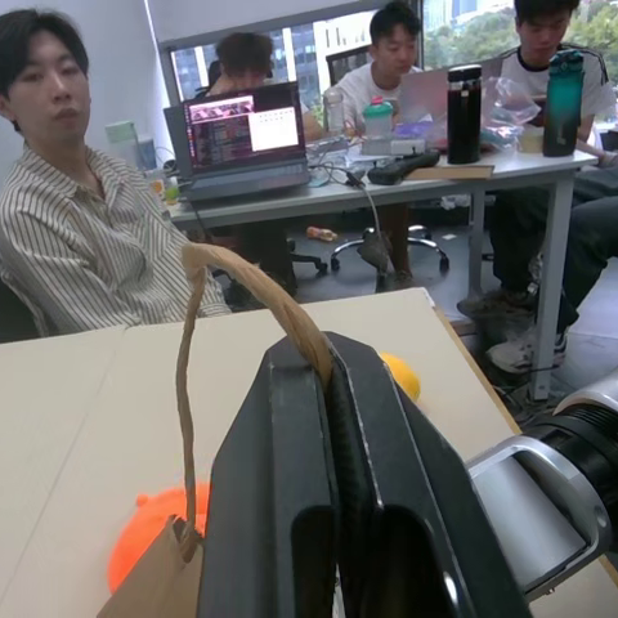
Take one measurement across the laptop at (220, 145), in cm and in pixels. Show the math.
Physical size ≈ 36.2 cm
Edges: (175, 153), (302, 132)
Size in pixels = √((302 - 175)² + (153 - 132)²) = 129 px
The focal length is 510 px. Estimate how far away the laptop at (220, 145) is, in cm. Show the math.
Distance from the camera = focal length × physical size / size in pixels = 510 × 36.2 / 129 = 143.1 cm
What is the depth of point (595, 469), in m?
0.228
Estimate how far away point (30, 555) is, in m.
0.429
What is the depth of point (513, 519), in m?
0.221
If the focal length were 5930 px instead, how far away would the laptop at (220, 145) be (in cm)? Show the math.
Distance from the camera = focal length × physical size / size in pixels = 5930 × 36.2 / 129 = 1664.1 cm
